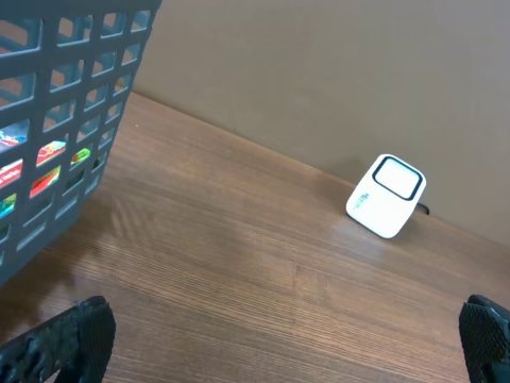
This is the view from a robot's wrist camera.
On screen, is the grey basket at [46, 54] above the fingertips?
Yes.
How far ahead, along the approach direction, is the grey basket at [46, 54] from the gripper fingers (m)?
Roughly 0.09 m.
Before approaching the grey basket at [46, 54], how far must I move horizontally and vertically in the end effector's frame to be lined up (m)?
0.10 m to the left and 0.06 m up.
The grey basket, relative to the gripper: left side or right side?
Left.
